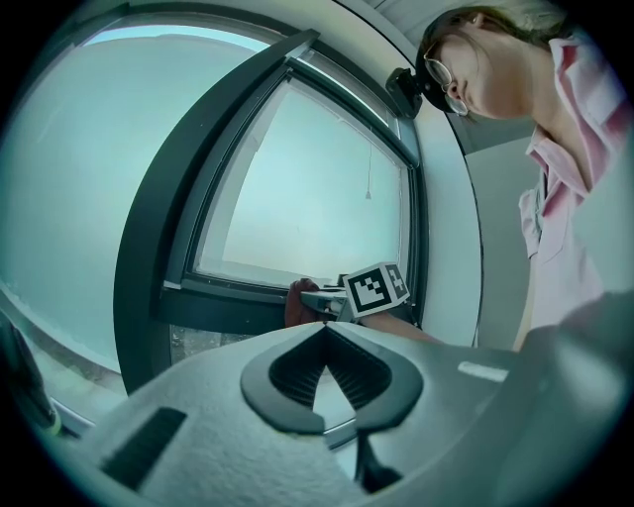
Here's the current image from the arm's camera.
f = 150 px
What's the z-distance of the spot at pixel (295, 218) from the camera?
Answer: It's 42cm away.
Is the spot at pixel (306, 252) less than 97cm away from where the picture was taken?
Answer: Yes.
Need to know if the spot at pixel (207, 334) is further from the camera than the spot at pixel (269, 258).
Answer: No.
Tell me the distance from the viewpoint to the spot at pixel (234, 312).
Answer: Roughly 26cm.
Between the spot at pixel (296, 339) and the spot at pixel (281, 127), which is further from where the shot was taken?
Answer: That would be the spot at pixel (281, 127).
